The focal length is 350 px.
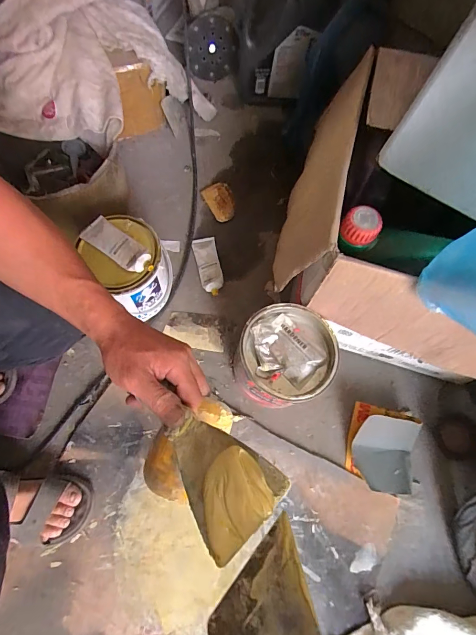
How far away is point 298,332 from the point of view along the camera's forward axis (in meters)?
0.58

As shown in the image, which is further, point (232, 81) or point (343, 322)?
point (232, 81)

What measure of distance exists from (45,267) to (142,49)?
23.62 inches

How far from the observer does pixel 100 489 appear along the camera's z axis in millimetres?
593

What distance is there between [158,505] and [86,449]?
160 millimetres

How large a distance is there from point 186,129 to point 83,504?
0.85 meters

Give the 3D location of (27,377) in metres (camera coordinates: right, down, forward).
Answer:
(-0.398, 0.112, 0.630)

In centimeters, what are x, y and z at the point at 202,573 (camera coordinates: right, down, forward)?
(-6.0, 40.5, 57.1)

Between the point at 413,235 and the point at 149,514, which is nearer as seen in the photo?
the point at 413,235

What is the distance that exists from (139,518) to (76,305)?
42.9 cm

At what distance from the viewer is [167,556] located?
22.71 inches

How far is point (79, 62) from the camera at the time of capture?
60.9 centimetres

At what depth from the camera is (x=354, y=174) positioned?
559 millimetres

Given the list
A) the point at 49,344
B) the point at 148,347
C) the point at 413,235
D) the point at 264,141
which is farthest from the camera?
the point at 264,141

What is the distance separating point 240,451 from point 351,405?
46.0 centimetres

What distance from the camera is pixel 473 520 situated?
0.61 m

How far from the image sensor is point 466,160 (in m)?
0.40

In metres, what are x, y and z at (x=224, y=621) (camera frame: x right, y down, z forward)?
(-0.010, 0.199, 0.239)

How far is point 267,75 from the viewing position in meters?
0.85

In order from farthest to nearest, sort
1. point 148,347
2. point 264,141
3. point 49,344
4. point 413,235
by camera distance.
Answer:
point 264,141, point 413,235, point 49,344, point 148,347

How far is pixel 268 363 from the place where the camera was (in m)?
0.54

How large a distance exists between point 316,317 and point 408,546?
0.41m

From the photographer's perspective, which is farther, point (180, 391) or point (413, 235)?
point (413, 235)
